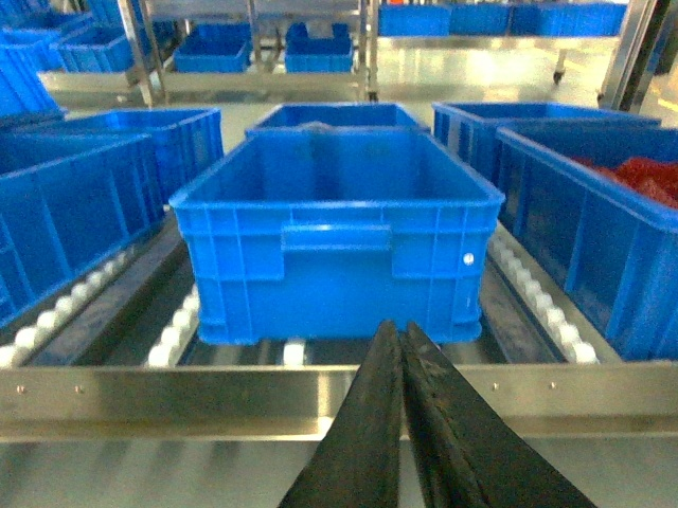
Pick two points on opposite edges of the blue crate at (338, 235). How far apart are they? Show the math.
Physical size ≈ 28.8 cm
Opposite edges: (185, 237), (491, 234)
Size in pixels = √((491 − 185)² + (237 − 234)²) = 306 px
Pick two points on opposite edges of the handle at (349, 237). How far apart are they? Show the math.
Physical size ≈ 9.6 cm
Opposite edges: (282, 237), (390, 237)
Size in pixels = 390 − 282 = 108 px
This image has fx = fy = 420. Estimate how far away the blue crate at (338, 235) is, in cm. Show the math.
Depth = focal length × physical size ÷ size in pixels = 420 × 28.8 ÷ 306 = 39.5 cm
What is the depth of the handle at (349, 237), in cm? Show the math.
Depth = focal length × physical size ÷ size in pixels = 420 × 9.6 ÷ 108 = 37.3 cm
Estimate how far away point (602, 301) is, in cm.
46.5
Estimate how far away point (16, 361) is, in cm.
47.0
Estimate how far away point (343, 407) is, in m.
0.073
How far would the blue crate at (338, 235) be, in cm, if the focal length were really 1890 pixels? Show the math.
Depth = focal length × physical size ÷ size in pixels = 1890 × 28.8 ÷ 306 = 177.9 cm
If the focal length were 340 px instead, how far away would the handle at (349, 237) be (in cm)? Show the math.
Depth = focal length × physical size ÷ size in pixels = 340 × 9.6 ÷ 108 = 30.2 cm
